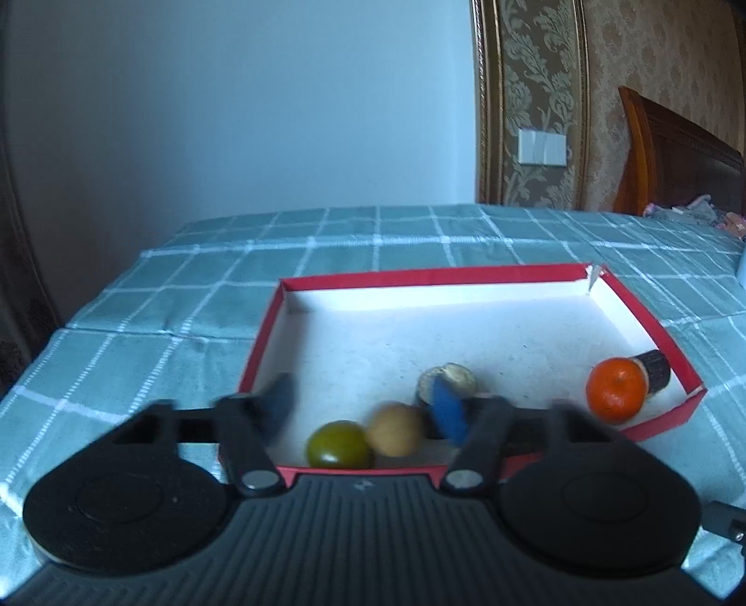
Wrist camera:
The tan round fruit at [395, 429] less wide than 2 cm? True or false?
False
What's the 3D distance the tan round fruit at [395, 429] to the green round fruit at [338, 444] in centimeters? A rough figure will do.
3 cm
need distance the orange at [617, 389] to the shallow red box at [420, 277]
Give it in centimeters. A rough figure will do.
19 cm
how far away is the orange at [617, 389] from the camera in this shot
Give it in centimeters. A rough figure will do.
17 cm
